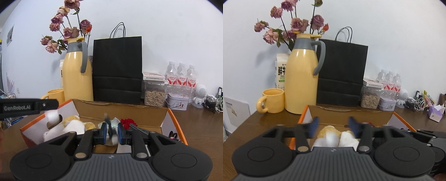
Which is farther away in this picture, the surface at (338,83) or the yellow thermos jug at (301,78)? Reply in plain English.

The surface at (338,83), it's more distant.

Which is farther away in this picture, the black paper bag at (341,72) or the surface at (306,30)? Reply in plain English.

The black paper bag at (341,72), it's more distant.

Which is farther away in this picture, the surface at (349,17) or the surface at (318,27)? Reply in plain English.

The surface at (349,17), it's more distant.

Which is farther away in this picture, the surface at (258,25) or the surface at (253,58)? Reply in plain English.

The surface at (253,58), it's more distant.

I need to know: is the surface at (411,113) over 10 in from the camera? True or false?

true

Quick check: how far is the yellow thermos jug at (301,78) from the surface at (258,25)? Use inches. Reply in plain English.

The distance is about 15.3 in.

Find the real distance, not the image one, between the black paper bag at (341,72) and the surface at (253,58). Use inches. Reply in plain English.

Best guess: 25.0 in.

